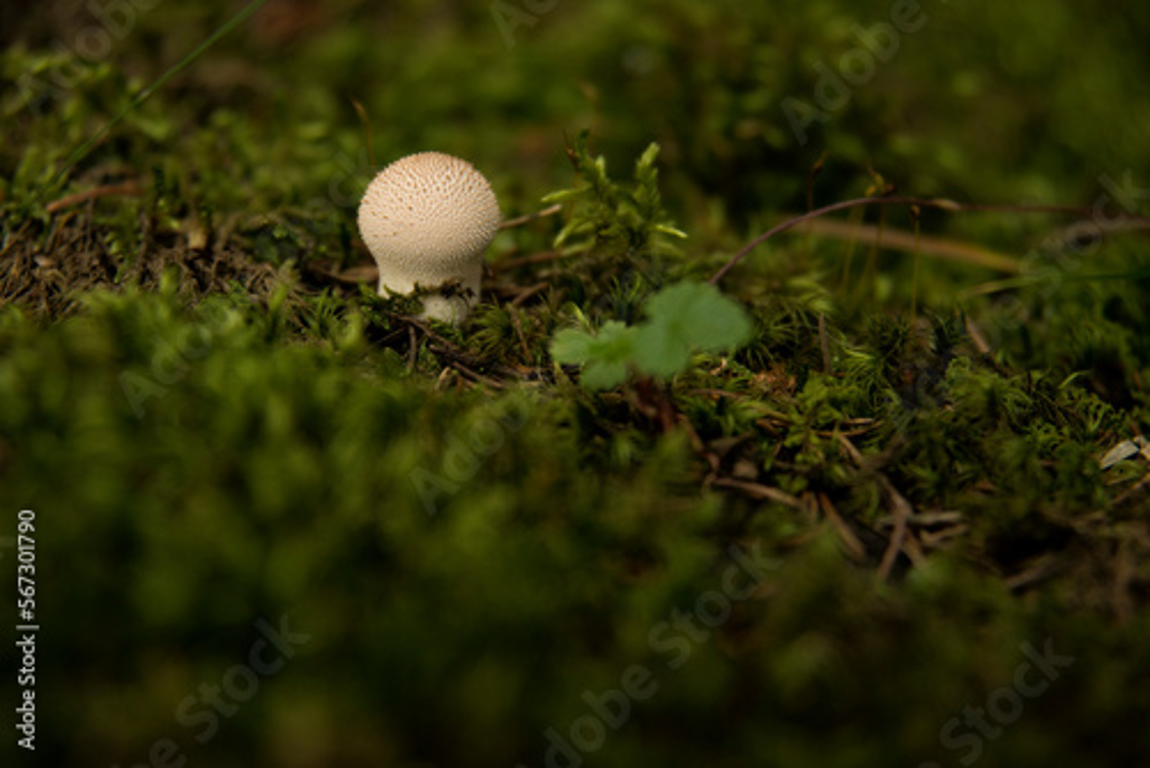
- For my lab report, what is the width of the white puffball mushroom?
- 2.7 cm
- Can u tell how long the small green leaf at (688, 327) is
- 1.9 cm
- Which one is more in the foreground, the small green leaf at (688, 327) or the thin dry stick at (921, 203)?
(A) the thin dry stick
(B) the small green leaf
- B
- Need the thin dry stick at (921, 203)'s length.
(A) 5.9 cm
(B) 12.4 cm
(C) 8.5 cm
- C
